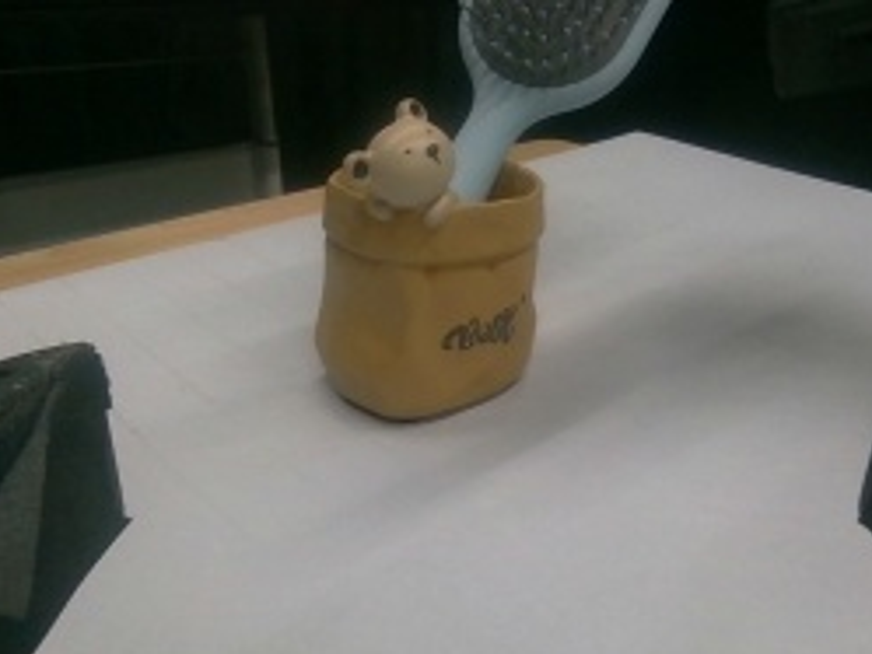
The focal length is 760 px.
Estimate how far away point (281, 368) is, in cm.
30.6
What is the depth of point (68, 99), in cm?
158.4
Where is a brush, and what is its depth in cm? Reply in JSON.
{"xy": [551, 50], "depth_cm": 25.8}
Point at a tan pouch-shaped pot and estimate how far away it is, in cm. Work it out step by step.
Location: (428, 288)
Opposite edges: (323, 292), (530, 292)
Apparent size = 530 - 323 = 207 px
Physical size ≈ 7.3 cm
Distance = focal length * physical size / apparent size = 760 * 7.3 / 207 = 26.8 cm
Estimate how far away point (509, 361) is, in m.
0.283
